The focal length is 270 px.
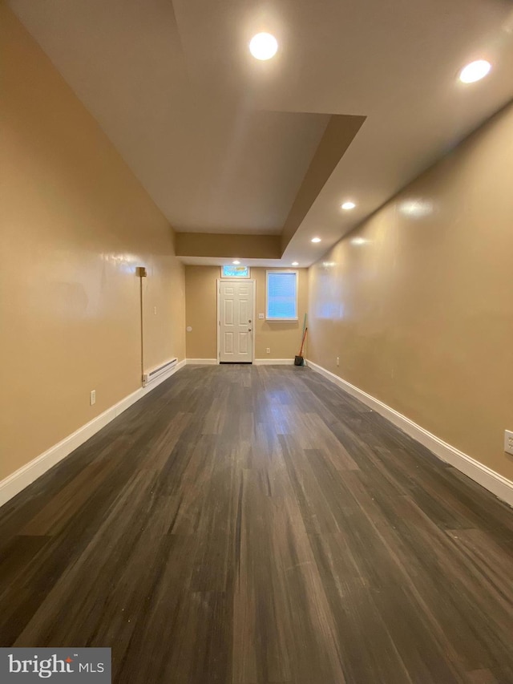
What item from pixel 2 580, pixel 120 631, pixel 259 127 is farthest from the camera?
pixel 259 127

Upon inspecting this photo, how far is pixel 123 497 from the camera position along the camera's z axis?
1.51m

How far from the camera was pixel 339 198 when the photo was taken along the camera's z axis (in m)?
2.81

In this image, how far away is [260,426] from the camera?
2.52 metres

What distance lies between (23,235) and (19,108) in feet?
2.26

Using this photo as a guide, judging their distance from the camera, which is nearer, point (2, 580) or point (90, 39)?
point (2, 580)

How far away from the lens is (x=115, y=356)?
9.05 ft

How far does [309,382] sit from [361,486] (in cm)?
290

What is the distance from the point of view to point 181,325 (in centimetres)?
598

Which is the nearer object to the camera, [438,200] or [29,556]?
[29,556]

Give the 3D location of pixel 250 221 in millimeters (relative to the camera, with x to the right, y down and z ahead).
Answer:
(-105, -2102, 4758)

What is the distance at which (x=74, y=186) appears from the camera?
203cm

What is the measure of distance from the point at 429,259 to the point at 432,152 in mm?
761

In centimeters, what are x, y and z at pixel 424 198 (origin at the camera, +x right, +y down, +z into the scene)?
(139, -119, 226)

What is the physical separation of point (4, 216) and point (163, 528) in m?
1.78

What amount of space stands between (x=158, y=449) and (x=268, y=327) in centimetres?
464

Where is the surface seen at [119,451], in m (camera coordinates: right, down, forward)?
(-1.03, 0.82, 2.05)

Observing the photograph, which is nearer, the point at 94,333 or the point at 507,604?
the point at 507,604

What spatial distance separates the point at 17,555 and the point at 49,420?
33.1 inches

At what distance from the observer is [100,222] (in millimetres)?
2438

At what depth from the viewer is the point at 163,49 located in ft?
5.54

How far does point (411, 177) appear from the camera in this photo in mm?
2369

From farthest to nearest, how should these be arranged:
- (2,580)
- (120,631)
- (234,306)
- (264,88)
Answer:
1. (234,306)
2. (264,88)
3. (2,580)
4. (120,631)
